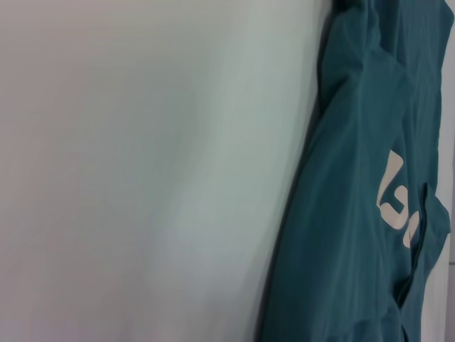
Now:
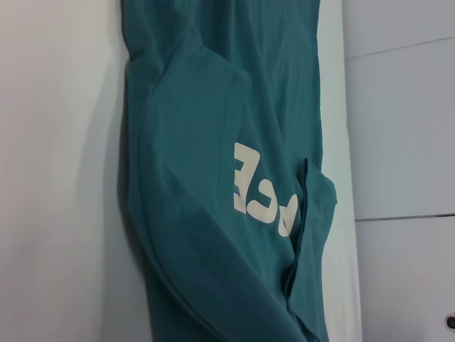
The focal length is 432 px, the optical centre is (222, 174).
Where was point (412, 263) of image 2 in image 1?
out of view
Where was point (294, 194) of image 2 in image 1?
[417, 211]
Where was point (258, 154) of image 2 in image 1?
[401, 160]
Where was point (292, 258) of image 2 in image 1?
[408, 272]
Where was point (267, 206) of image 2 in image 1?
[399, 212]
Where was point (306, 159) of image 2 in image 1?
[425, 183]
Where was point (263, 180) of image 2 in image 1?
[400, 186]
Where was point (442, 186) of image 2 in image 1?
out of view
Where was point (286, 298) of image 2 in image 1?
[399, 306]
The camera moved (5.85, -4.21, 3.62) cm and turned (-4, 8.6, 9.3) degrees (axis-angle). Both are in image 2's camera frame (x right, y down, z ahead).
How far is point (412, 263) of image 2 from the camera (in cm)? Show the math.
Same point in image 1: out of view, so can't triangulate
Depth: about 85.7 cm
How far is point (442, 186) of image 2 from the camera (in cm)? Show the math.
Same point in image 1: out of view, so can't triangulate
Depth: about 86.6 cm
